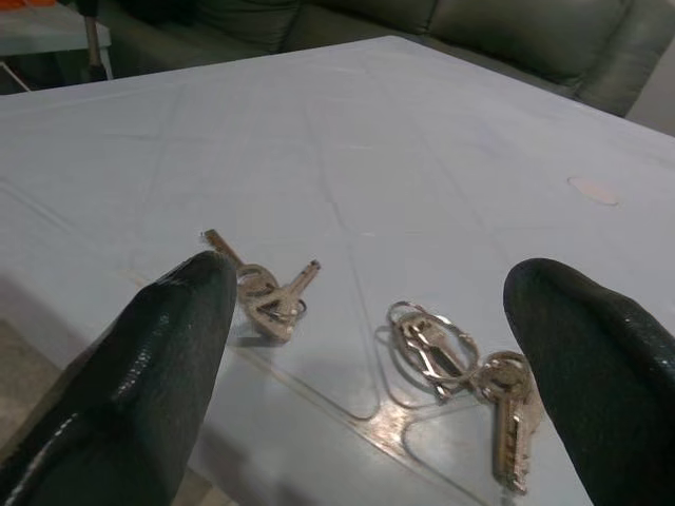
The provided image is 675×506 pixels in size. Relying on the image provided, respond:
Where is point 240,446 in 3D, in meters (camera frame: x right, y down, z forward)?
(-0.030, 0.062, 0.133)

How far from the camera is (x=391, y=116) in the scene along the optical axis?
0.413 m

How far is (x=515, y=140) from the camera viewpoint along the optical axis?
0.446 meters

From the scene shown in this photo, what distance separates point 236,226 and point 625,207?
0.343 m

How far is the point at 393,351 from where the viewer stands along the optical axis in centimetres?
17.6

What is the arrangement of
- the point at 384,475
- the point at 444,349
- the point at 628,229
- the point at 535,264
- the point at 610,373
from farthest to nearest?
the point at 628,229 → the point at 444,349 → the point at 384,475 → the point at 535,264 → the point at 610,373

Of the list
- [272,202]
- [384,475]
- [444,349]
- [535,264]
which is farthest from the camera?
[272,202]

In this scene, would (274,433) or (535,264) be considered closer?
(535,264)

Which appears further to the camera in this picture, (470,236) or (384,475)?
(470,236)

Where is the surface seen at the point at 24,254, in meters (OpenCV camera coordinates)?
(-0.128, 0.001, 0.172)

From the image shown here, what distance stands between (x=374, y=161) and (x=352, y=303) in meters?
0.158

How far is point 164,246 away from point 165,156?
8.7 cm

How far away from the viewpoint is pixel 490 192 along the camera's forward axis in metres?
0.327

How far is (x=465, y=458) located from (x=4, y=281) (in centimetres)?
18.7

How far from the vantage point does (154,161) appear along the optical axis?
9.82 inches

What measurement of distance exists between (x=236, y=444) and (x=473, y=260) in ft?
0.546

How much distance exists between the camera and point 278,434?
0.455ft

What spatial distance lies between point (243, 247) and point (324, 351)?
0.070 meters

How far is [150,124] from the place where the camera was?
0.931 feet

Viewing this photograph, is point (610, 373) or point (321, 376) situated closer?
point (610, 373)

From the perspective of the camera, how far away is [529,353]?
9.4 cm

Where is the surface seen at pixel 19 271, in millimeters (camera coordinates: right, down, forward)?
(-125, 8, 165)

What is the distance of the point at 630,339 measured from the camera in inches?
2.53
